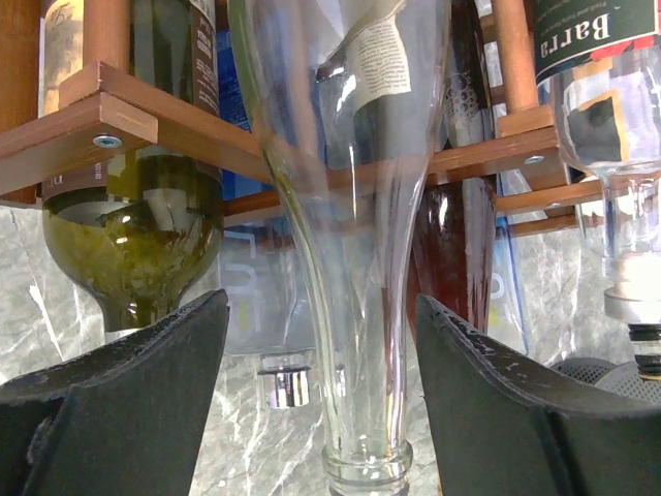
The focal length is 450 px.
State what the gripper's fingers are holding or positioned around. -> The neck of a clear glass bottle.
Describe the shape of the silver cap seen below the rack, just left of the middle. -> A short cylinder.
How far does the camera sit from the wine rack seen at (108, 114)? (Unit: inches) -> 4.8 inches
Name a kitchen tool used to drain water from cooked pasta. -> A colander.
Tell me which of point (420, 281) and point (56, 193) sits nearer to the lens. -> point (56, 193)
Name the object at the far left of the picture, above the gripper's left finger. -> It is a green glass bottle with liquid inside.
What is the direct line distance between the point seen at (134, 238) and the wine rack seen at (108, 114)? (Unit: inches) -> 2.7 inches
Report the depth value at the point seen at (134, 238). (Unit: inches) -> 7.1 inches
